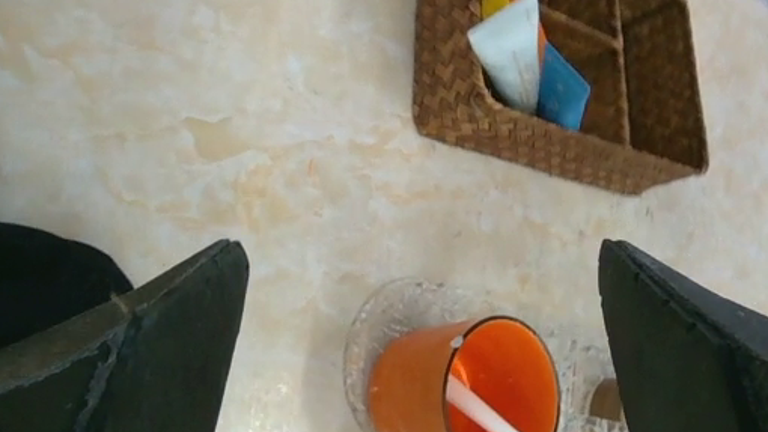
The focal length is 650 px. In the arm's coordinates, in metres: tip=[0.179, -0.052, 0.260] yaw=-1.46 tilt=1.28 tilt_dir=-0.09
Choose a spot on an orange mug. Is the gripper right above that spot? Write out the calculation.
Orange mug: pixel (487, 351)
Where the gripper would land: (151, 339)
Error right in the picture ≈ 0.195 m
Error up in the picture ≈ 0.001 m
Picture right, in the arm's axes = (cos(yaw), sin(yaw)) = (cos(-1.46), sin(-1.46)) = (0.111, -0.994)
Picture up, in the arm's axes = (-sin(yaw), cos(yaw)) = (0.994, 0.111)
Move = error right × picture right + error up × picture up = 0.195 × (0.111, -0.994) + 0.001 × (0.994, 0.111) = (0.023, -0.194) m
New position = tip + move = (0.179, -0.052) + (0.023, -0.194) = (0.202, -0.246) m
Length of the move = √(0.023² + (-0.194)²) = 0.195 m
Lined up (within 0.02 m)? 0.195 ≥ 0.02, so no
